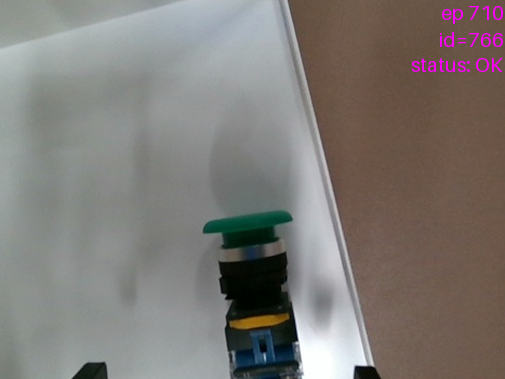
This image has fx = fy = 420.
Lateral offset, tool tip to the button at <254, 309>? 8mm to the right.
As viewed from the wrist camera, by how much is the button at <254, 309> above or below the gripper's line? 25mm up.
